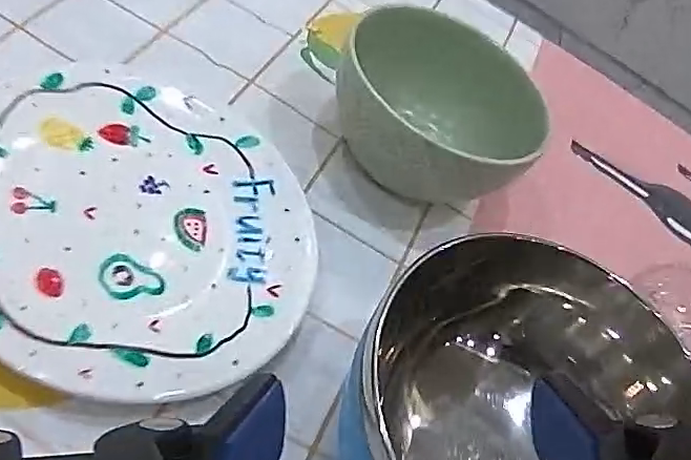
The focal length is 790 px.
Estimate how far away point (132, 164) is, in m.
0.281
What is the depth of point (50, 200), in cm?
25.4
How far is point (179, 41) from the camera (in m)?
0.345
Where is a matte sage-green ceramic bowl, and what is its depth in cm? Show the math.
Location: (442, 104)
Endpoints: (337, 67), (539, 156)
Size in pixels = sqrt((539 - 337)**2 + (156 - 67)**2) = 221 px
Real size ~ 9.4 cm
Distance = focal length * real size / size in pixels = 790 * 9.4 / 221 = 33.6 cm
